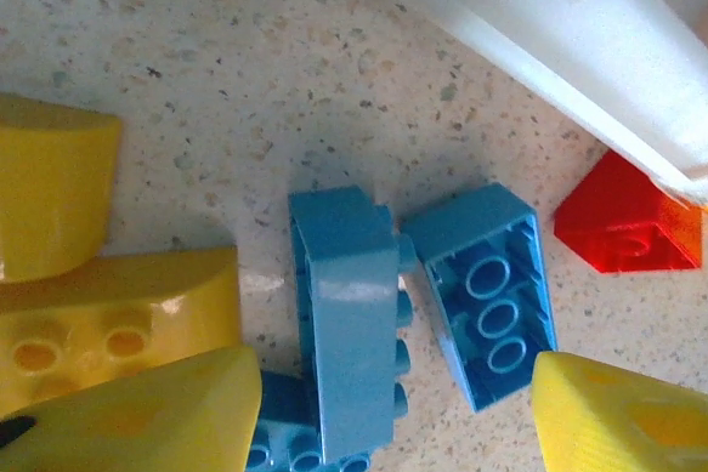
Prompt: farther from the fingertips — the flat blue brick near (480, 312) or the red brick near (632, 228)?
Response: The red brick.

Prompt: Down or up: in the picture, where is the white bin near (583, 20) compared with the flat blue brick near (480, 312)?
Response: Up.

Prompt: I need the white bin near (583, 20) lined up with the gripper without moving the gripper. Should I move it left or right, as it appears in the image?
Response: Left.

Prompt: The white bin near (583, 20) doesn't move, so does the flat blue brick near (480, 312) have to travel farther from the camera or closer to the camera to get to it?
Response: Closer.

